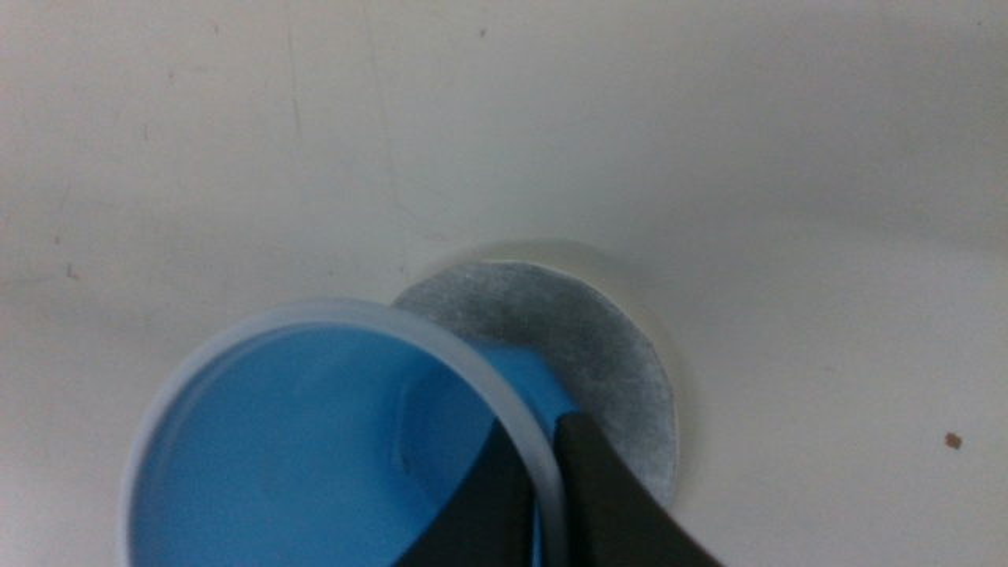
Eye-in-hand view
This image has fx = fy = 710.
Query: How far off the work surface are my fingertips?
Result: 6.1 cm
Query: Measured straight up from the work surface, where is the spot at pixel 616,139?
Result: 0.0 cm
